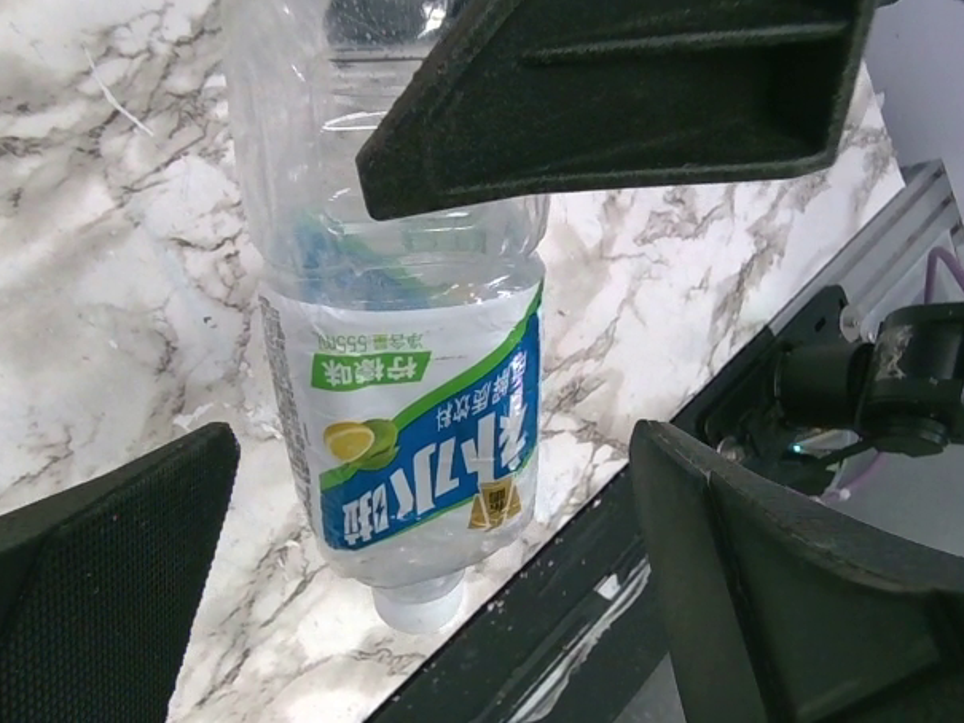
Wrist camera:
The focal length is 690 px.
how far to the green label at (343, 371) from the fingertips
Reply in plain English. Straight-line range from the fingertips to the green label at (343, 371): 2.3 centimeters.
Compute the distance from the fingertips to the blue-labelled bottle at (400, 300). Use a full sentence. Right now, the blue-labelled bottle at (400, 300) is 3.1 centimeters from the gripper tips.
